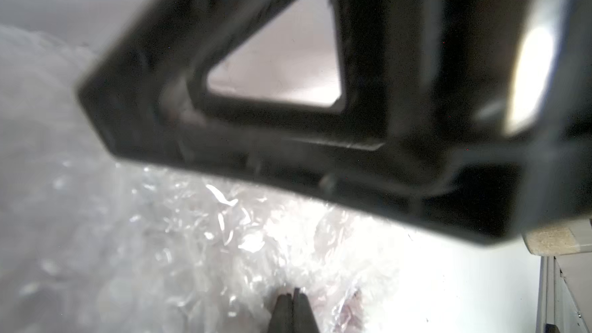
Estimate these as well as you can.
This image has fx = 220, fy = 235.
distance from fingertips to the bubble wrap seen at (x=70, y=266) (mm):
79
